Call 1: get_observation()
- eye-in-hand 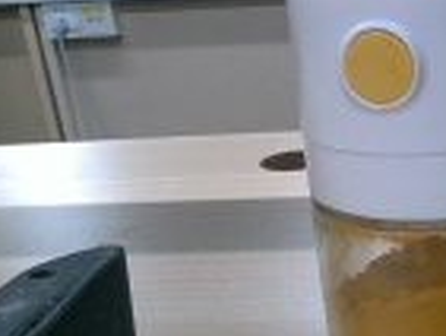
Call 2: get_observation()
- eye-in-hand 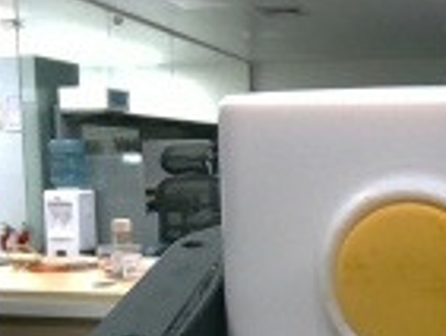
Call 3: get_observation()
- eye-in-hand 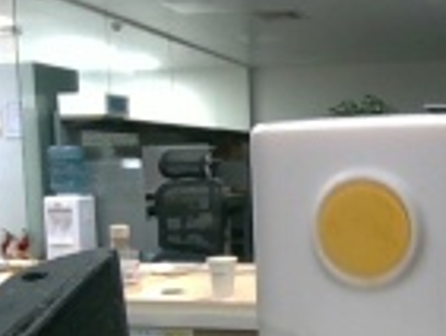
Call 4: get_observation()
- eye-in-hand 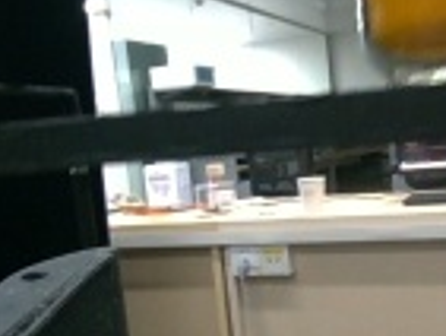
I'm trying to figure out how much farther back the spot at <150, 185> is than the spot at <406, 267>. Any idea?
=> 261.5 cm
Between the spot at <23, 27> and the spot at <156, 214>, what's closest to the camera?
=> the spot at <23, 27>
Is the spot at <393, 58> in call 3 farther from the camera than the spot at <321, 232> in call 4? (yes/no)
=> yes
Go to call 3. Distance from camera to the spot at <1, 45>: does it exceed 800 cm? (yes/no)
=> no
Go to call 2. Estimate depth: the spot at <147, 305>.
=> 8.0 cm
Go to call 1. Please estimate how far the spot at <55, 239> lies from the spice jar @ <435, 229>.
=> 28.4 cm
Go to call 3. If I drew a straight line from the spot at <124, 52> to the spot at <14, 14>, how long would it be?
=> 93.1 cm
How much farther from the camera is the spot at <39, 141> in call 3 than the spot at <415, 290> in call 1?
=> 436.2 cm
